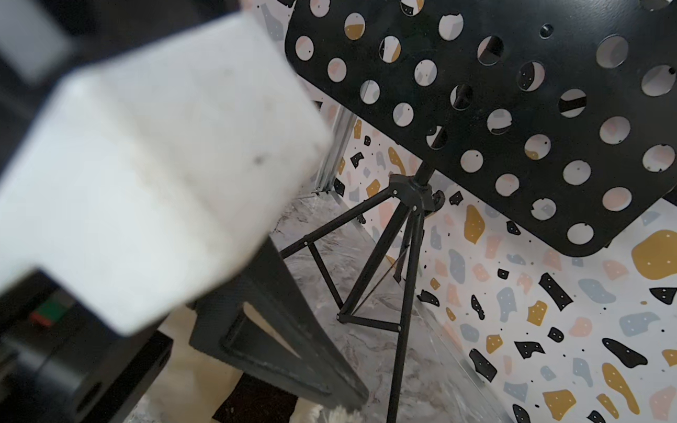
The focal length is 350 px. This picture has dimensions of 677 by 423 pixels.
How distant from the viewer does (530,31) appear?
32.1 centimetres

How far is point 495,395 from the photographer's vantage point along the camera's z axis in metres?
0.597

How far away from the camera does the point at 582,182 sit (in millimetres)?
337

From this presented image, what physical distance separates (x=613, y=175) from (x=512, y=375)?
38.3 cm

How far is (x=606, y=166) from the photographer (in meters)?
0.325

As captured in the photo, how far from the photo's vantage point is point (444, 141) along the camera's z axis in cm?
38.4

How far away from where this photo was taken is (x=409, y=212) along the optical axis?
46.6 centimetres

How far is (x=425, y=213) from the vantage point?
438 mm

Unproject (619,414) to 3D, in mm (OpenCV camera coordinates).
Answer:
(388, 262, 454)

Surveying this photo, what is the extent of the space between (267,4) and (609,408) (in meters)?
0.761

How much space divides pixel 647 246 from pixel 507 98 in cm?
27.6

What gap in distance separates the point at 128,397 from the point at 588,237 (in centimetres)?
40.0

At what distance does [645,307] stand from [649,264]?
5.2 centimetres

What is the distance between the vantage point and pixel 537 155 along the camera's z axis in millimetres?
345

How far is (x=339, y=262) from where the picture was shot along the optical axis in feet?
2.269

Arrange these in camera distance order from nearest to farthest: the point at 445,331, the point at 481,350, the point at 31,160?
the point at 31,160
the point at 481,350
the point at 445,331

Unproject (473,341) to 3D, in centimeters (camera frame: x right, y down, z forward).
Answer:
(24.9, 22.4, 62.4)

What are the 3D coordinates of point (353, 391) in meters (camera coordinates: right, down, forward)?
(0.006, 0.064, 0.129)

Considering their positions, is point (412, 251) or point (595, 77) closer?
point (595, 77)

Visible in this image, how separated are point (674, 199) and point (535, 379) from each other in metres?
0.307

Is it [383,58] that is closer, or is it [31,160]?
[31,160]

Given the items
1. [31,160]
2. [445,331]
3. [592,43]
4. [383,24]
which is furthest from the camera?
[445,331]
